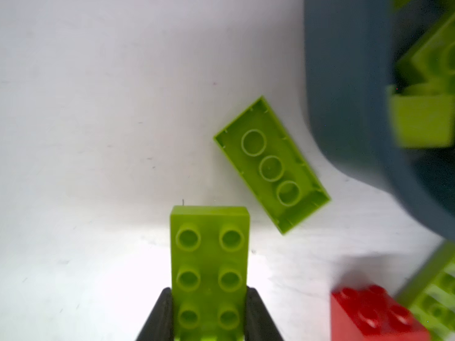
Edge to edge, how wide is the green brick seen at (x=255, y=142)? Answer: Around 32 mm, I'd say.
